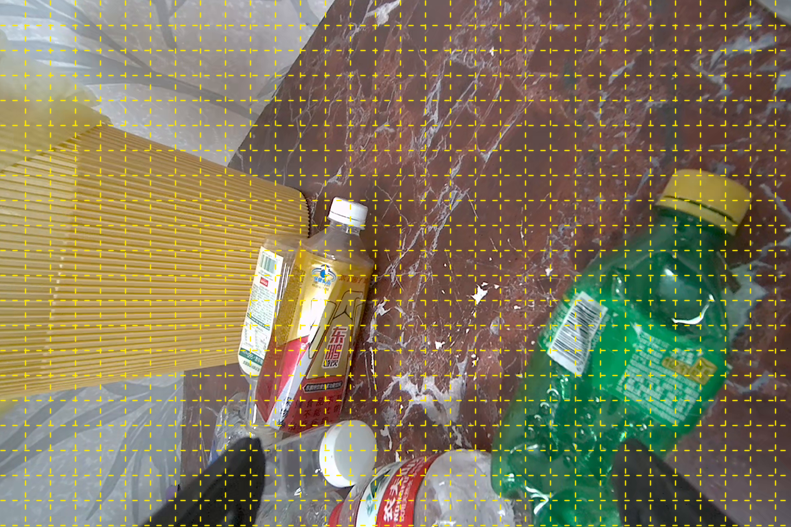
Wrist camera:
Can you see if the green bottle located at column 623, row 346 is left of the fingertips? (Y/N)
N
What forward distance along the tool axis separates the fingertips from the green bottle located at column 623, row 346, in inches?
2.3
